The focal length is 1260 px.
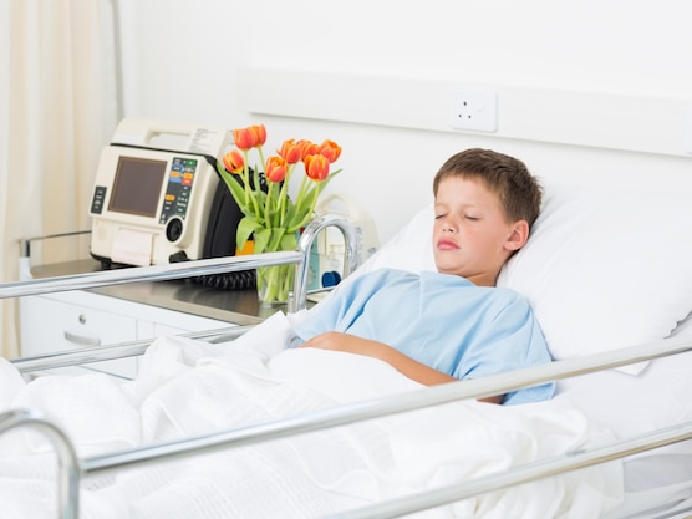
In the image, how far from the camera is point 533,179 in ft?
7.48

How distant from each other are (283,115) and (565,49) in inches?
31.7

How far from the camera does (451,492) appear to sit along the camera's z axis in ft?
4.86

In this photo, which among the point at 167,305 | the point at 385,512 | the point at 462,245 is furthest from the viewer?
the point at 167,305

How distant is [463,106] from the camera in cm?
272

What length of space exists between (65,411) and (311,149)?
1093mm

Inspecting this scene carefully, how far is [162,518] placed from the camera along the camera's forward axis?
1.51 meters

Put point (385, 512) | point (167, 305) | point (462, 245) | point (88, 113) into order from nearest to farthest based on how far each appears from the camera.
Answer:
point (385, 512) < point (462, 245) < point (167, 305) < point (88, 113)

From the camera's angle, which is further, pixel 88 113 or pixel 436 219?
pixel 88 113

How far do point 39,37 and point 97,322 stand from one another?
790 mm

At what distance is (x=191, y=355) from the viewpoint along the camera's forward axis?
2.07m

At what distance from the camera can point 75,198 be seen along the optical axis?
3362 millimetres

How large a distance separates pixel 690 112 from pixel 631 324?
572 mm

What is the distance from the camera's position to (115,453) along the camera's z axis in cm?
124

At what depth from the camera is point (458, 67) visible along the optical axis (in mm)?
2762

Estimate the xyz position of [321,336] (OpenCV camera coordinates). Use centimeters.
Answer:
(-4, 13, 208)

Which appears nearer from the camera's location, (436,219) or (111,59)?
(436,219)

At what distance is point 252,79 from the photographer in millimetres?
3137

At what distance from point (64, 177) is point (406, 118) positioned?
1008 mm

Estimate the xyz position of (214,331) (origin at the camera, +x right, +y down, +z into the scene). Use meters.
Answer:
(-0.24, 0.13, 2.29)

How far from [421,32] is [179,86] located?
31.8 inches

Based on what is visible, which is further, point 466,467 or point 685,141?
point 685,141

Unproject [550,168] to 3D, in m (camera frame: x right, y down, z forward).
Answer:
(0.43, -0.19, 2.62)
